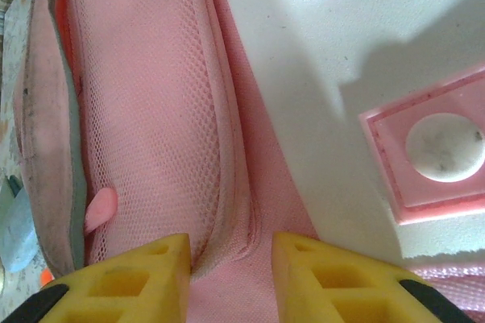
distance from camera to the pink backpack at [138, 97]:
122 millimetres.
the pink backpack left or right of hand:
Left.
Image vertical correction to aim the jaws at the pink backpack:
Up.
